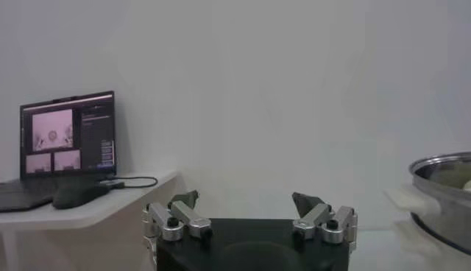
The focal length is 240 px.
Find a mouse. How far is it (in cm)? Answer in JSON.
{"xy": [72, 196], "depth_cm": 44.6}
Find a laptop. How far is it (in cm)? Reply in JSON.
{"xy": [68, 146], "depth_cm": 71.2}
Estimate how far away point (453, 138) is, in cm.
59.3
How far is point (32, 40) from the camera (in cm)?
77.1
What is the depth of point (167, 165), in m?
0.714
